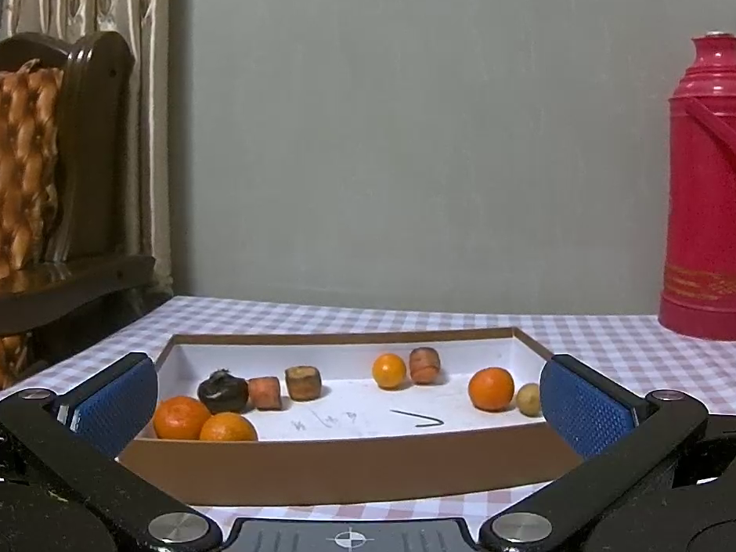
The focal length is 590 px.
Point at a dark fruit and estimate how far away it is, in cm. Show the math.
Position in the image: (221, 390)
Edges: (197, 392), (249, 392)
Apparent size = 249 - 197 = 52 px
True size ≈ 4.3 cm
Distance = focal length * true size / apparent size = 590 * 4.3 / 52 = 48.8 cm
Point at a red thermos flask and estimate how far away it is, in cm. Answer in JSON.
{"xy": [723, 185], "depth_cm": 58.4}
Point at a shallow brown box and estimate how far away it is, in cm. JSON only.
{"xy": [351, 460], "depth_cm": 32.7}
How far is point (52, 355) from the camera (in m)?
0.680
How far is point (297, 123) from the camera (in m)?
0.854
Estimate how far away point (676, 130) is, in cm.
64.4
